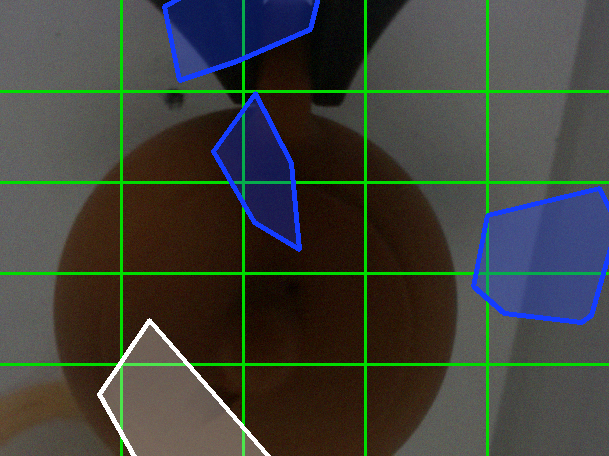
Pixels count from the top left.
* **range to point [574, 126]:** 278 mm
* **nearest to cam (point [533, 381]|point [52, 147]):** point [52, 147]
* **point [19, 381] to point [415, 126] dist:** 184 mm
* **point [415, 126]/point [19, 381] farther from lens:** point [415, 126]
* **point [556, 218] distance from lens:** 282 mm
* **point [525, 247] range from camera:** 282 mm
